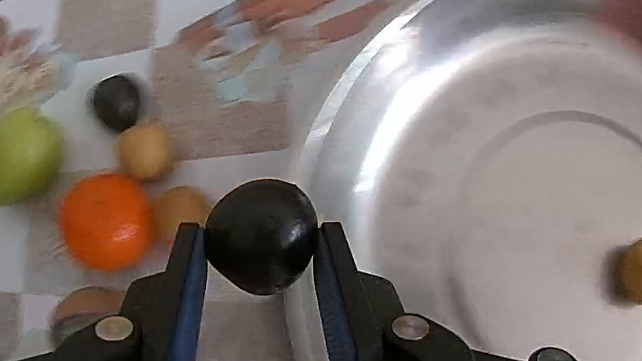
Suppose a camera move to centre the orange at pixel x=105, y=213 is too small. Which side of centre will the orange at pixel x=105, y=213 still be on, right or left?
Left

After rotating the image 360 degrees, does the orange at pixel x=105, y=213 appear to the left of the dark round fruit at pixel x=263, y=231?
Yes

